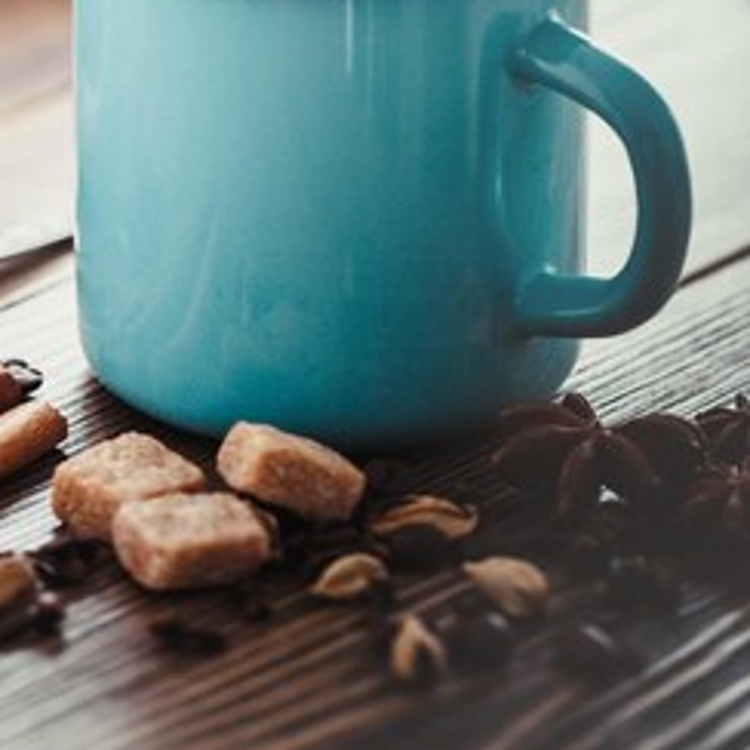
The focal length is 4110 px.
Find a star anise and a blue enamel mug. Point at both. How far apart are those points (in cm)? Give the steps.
Star anise: pixel (597, 456), depth ~ 58.4 cm
Blue enamel mug: pixel (348, 118), depth ~ 57.6 cm
Offset in the image plane ~ 6.1 cm
Depth offset = 58.4 - 57.6 = 0.8 cm
Total distance = sqrt(offset in the image plane**2 + depth offset**2) = sqrt(6.1**2 + 0.8**2) = 6.2 cm
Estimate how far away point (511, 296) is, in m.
0.59
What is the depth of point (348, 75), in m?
0.57
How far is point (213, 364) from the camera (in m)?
0.59
